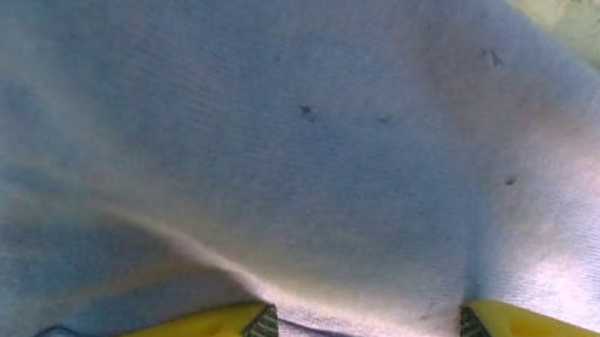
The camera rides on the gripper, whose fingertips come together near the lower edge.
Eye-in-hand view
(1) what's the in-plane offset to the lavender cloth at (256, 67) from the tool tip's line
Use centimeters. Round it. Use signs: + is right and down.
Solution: (-1, -5)
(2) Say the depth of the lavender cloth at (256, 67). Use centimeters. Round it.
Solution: 7
